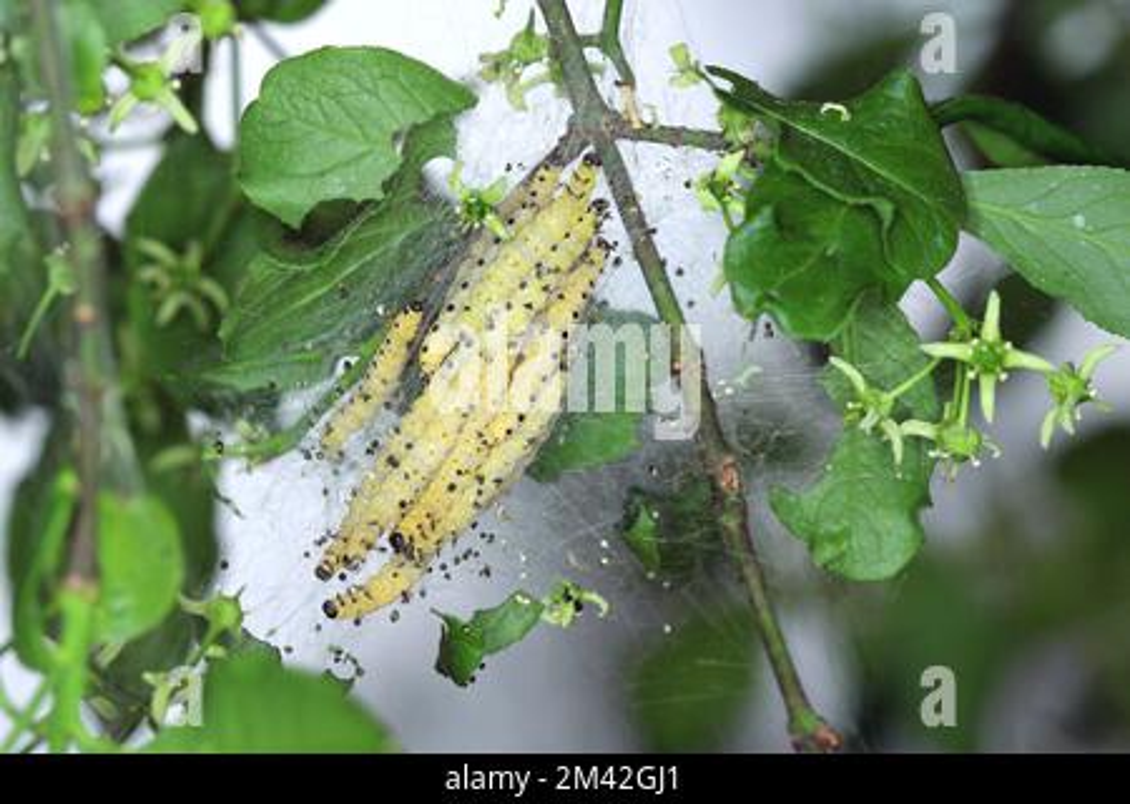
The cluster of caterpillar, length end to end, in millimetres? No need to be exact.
34 mm
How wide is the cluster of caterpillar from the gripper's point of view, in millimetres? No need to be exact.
12 mm
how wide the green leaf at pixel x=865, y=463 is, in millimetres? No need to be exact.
11 mm
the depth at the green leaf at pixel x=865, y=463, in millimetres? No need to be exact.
174 mm
